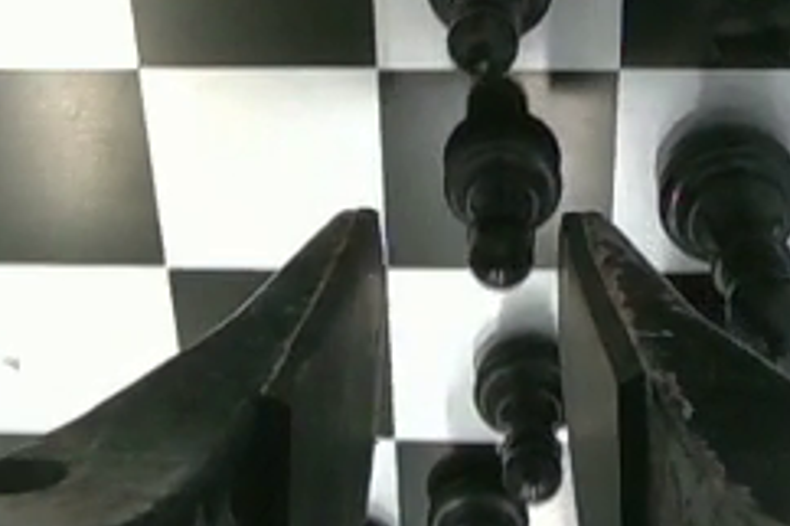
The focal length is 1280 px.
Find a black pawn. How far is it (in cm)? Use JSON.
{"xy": [517, 393], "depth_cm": 18.2}
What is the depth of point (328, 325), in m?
0.11
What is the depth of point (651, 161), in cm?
17.3
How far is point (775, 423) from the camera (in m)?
0.09
